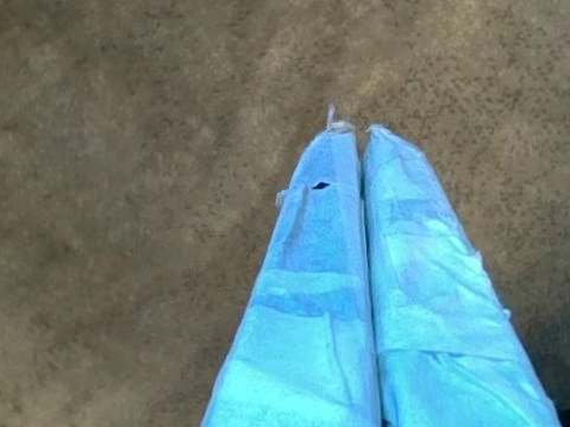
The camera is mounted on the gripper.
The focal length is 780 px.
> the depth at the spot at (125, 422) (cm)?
58.7 cm.
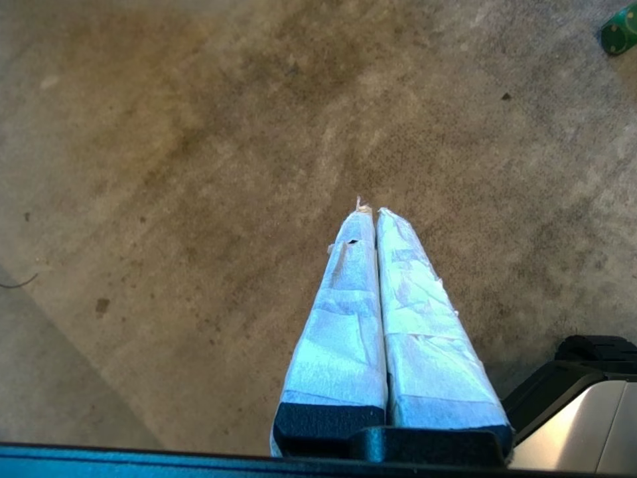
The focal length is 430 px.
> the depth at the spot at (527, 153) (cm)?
61.5 cm.
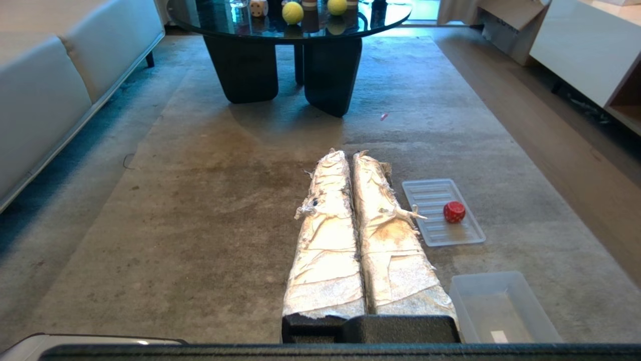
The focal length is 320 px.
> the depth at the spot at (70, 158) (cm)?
119.7 cm.
